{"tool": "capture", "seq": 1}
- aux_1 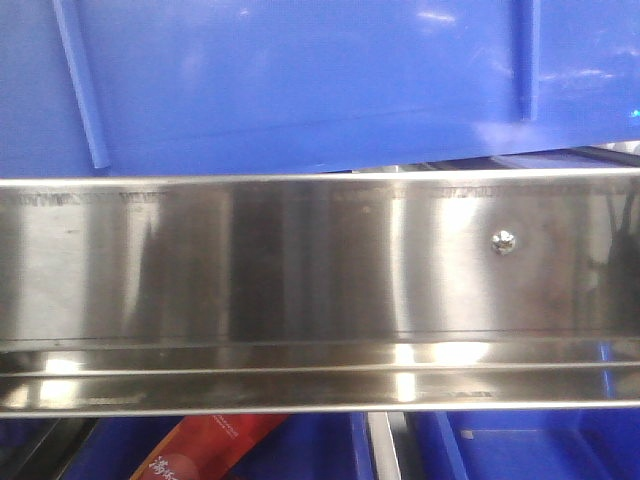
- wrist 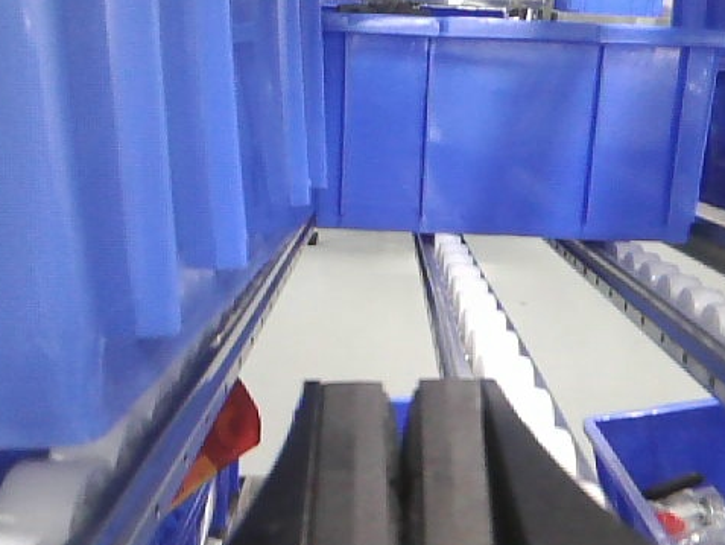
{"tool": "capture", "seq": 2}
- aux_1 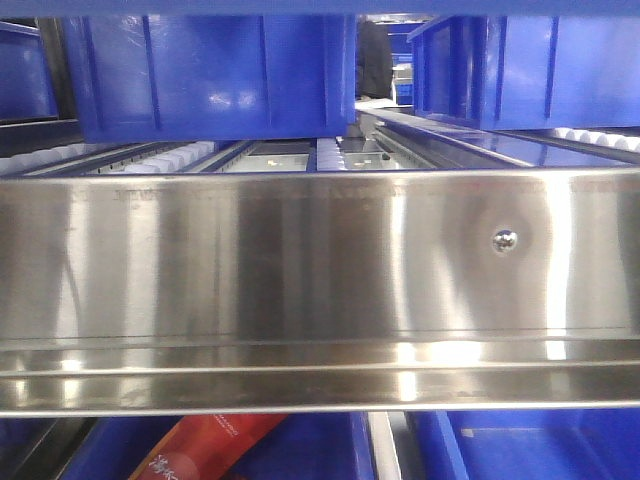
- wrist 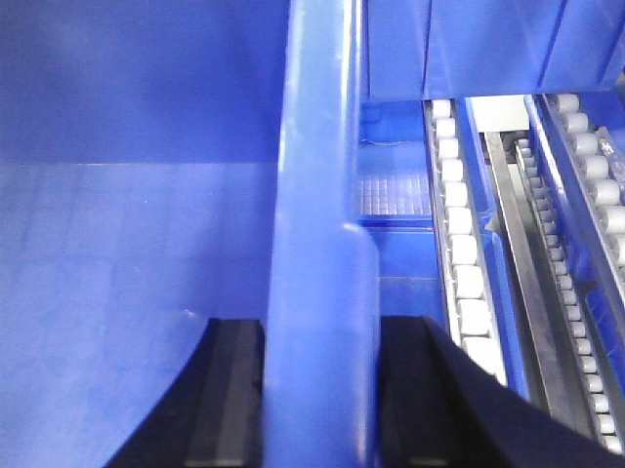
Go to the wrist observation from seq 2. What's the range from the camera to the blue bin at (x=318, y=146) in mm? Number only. 115
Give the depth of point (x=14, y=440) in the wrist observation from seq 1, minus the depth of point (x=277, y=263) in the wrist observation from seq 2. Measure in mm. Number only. 108
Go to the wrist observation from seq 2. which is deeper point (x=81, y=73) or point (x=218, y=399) point (x=81, y=73)
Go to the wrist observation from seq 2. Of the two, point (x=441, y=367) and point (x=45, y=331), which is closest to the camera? point (x=441, y=367)
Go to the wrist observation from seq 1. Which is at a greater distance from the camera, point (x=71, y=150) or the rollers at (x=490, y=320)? rollers at (x=490, y=320)
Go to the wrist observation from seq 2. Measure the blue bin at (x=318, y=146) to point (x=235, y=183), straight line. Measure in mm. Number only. 200
